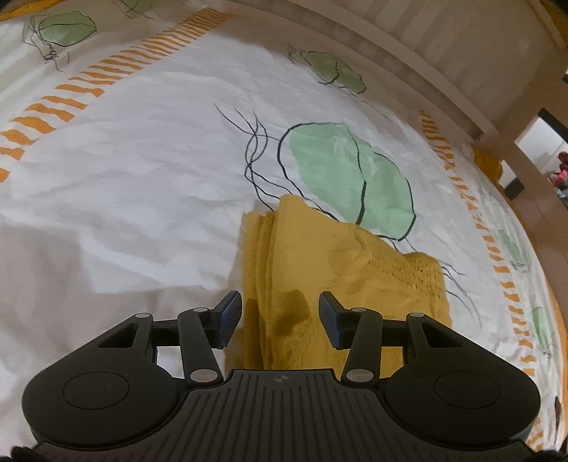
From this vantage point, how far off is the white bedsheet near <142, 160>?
Its depth is about 22.8 cm.
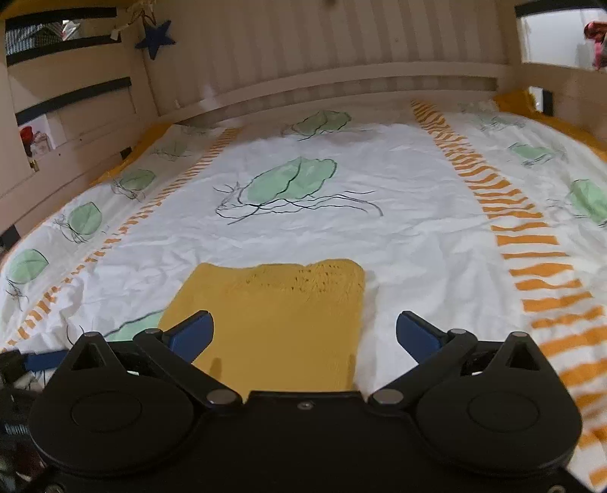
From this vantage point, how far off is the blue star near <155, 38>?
Its depth is about 105.9 cm.
